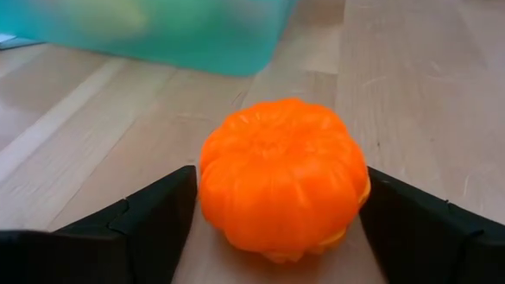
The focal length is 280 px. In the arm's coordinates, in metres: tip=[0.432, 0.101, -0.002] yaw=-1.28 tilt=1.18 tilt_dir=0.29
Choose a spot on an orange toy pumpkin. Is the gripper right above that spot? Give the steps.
Orange toy pumpkin: pixel (280, 175)
Spot straight below the gripper: (277, 180)
Gap right in the image ≈ -0.003 m
Gap up in the image ≈ -0.025 m
Image right, in the arm's axes = (cos(yaw), sin(yaw)) = (cos(-1.28), sin(-1.28)) = (0.287, -0.958)
Image up, in the arm's axes = (-sin(yaw), cos(yaw)) = (0.958, 0.287)
Move = gap right × image right + gap up × image up = -0.003 × (0.287, -0.958) + (-0.025) × (0.958, 0.287) = (-0.025, -0.004) m
Goal = tip + move = (0.432, 0.101) + (-0.025, -0.004) = (0.407, 0.097) m
Length of the move = √((-0.025)² + (-0.004)²) = 0.025 m
Lined up (within 0.02 m)? 0.025 ≥ 0.02, so no
